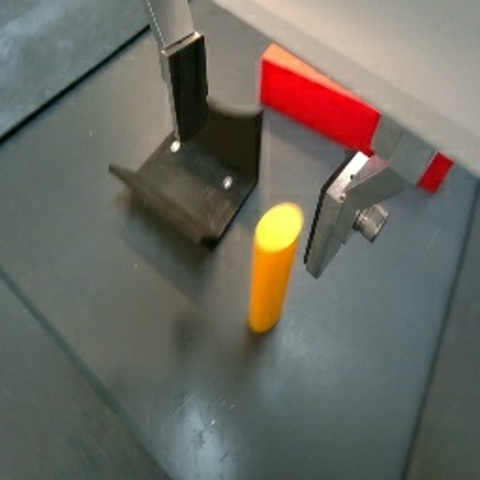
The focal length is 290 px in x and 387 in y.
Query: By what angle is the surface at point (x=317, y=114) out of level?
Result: 90 degrees
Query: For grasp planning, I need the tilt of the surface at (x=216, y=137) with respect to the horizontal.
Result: 87 degrees
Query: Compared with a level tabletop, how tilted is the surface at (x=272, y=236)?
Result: 2 degrees
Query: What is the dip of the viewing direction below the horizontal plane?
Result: 56 degrees
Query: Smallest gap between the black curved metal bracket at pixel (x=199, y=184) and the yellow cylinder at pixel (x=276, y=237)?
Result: 5.8 centimeters
